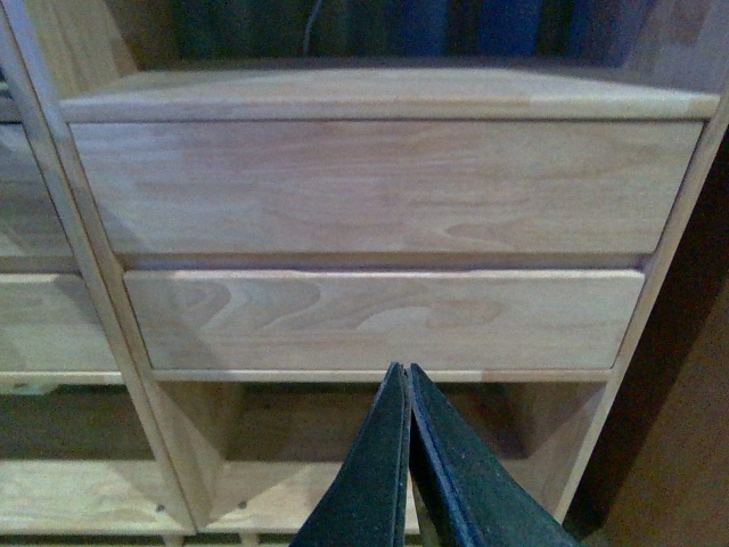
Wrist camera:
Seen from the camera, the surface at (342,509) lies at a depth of 61 millimeters.
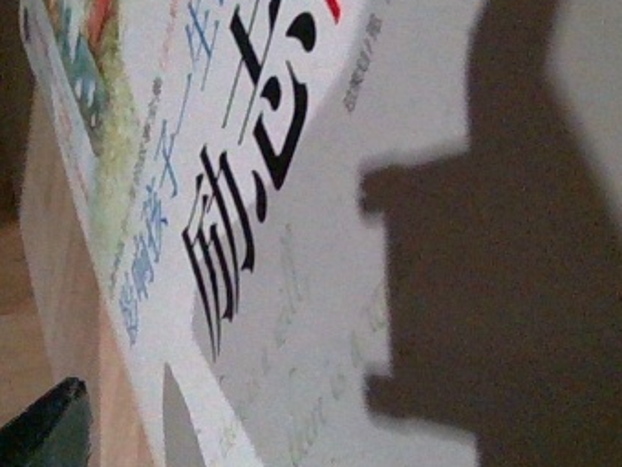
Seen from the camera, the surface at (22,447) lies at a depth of 83 millimeters.
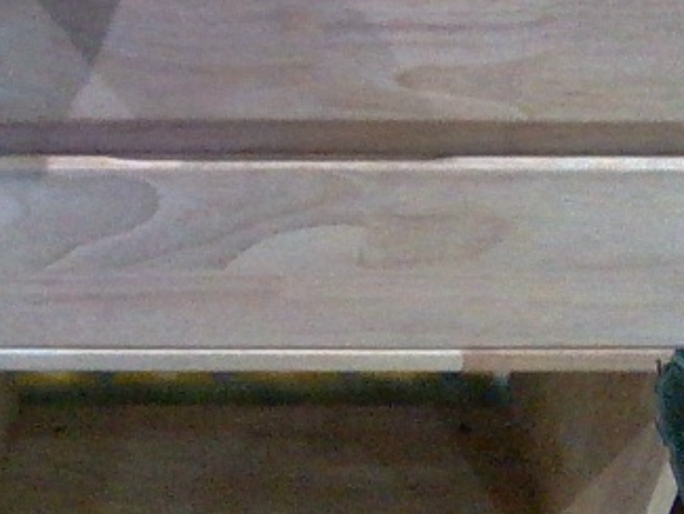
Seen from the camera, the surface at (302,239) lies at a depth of 485 millimeters.
